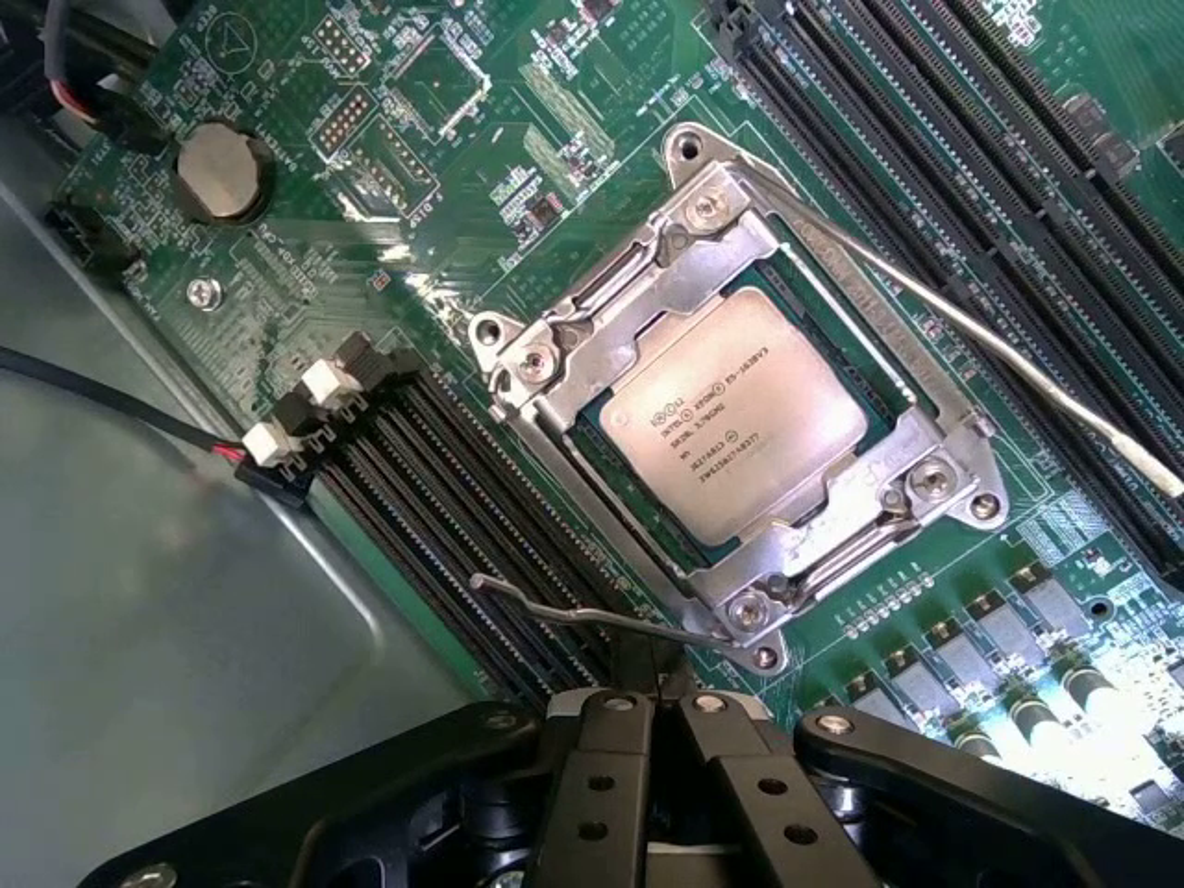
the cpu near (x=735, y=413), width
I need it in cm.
4.2cm

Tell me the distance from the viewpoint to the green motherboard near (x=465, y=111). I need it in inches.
6.0in

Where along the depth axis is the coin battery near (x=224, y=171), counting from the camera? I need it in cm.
15.8cm

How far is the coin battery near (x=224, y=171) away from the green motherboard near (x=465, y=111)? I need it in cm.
5.5cm

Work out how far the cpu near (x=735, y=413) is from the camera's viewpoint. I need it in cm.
14.5cm

